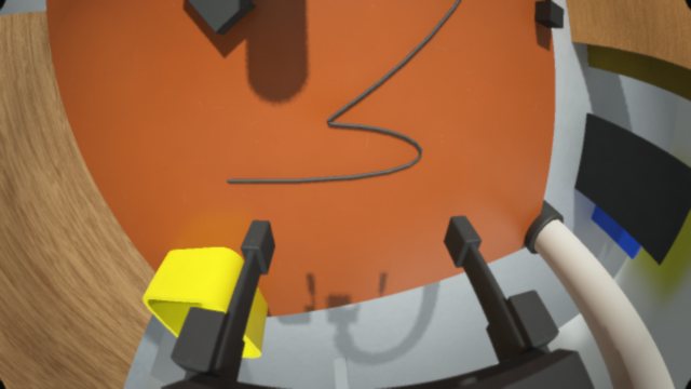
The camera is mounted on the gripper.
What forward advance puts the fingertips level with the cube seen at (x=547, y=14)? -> 0.136 meters
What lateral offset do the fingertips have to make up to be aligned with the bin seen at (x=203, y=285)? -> 0.171 meters left
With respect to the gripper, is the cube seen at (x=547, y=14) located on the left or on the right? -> right
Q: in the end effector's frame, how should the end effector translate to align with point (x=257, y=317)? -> 0.135 meters left, 0.240 meters down
